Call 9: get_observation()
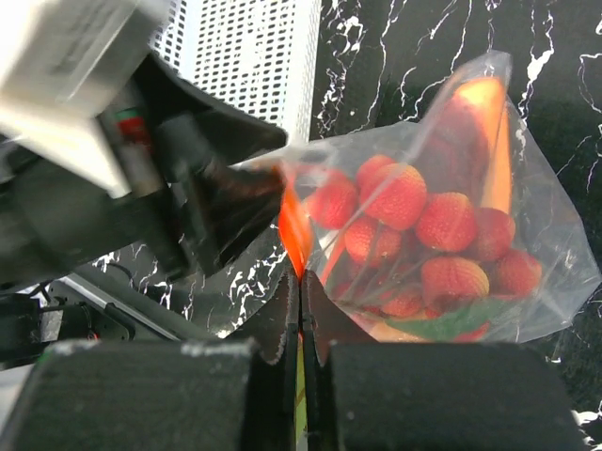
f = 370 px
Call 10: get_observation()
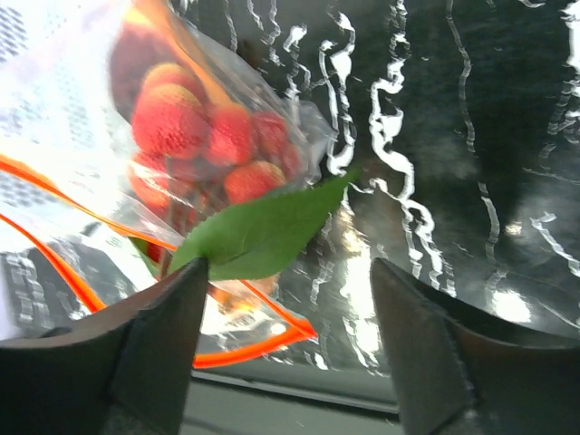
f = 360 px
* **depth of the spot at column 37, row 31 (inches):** 17.8
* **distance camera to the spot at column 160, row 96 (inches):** 7.3
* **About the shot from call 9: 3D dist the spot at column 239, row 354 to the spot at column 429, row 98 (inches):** 14.6
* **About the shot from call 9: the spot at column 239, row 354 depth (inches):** 1.3
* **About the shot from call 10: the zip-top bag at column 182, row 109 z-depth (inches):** 7.3
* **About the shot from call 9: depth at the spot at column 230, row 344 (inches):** 1.4
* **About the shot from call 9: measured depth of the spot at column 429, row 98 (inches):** 13.9
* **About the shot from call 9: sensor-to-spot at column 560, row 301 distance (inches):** 11.4
